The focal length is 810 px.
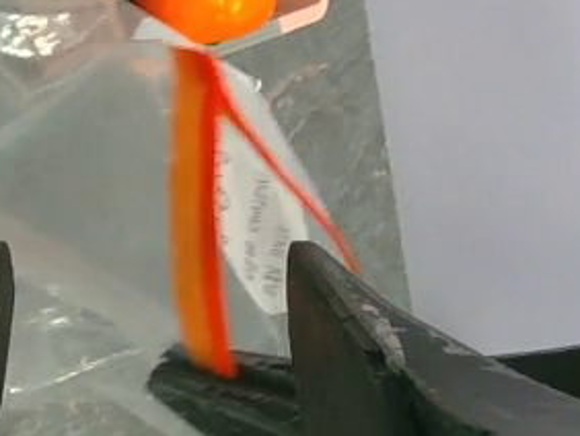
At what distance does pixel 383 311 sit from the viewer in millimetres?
113

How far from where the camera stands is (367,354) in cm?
9.8

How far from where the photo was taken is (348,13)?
75.0cm

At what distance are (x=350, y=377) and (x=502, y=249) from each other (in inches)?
27.28

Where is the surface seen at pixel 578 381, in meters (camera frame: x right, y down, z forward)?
(0.056, 0.032, 0.170)

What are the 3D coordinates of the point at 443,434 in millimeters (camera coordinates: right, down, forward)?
(13, 19, 75)

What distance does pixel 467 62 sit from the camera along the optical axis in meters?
0.762

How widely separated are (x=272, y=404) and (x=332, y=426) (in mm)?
75

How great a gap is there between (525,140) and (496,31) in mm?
100

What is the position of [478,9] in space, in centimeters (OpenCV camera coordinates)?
(16.8, -19.0, 74.9)

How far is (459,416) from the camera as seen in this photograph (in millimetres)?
77

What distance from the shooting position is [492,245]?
30.61 inches

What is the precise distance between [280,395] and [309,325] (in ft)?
0.215

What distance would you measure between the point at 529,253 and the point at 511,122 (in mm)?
119

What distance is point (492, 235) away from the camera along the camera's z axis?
2.546 ft

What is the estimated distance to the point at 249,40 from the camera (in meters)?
0.484

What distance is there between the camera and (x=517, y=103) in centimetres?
74.5
